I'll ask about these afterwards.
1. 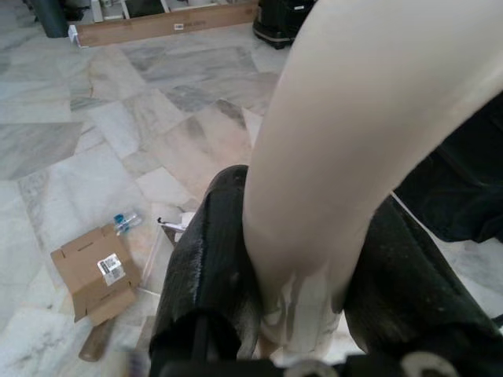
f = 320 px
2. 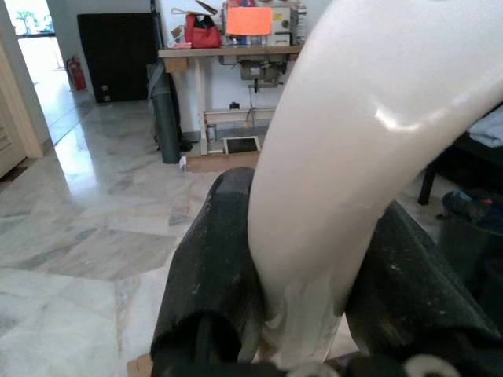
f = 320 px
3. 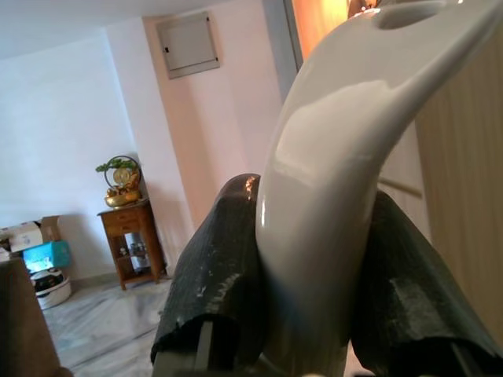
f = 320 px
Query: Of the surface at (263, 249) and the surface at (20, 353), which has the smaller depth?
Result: the surface at (263, 249)
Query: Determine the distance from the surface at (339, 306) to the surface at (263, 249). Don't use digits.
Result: two centimetres
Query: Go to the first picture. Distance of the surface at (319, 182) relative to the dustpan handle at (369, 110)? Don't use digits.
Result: two centimetres
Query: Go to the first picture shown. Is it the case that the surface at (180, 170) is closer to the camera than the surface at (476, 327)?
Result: nope
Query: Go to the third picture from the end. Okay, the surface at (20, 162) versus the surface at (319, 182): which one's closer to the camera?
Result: the surface at (319, 182)
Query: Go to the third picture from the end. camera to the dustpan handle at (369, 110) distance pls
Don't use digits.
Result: six centimetres
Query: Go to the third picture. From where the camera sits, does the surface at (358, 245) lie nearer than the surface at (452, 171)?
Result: yep
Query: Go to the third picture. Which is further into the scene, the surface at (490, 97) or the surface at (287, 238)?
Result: the surface at (490, 97)
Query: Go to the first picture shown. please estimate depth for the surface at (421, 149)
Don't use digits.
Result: seven centimetres
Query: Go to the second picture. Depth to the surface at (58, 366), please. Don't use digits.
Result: ninety-one centimetres
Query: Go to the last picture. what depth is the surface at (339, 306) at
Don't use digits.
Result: six centimetres
